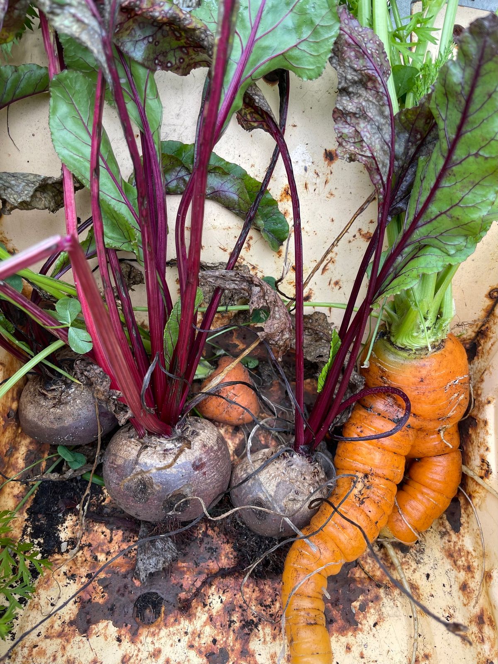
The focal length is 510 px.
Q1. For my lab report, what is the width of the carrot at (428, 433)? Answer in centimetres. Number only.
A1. 6.5

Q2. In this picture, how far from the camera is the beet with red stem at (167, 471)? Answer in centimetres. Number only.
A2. 28.4

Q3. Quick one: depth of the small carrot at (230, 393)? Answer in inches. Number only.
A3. 12.8

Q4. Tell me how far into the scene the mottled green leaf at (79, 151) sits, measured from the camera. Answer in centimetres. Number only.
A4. 25.9

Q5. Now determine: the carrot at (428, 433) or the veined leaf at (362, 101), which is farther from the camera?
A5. carrot

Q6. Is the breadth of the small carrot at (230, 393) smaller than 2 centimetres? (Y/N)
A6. N

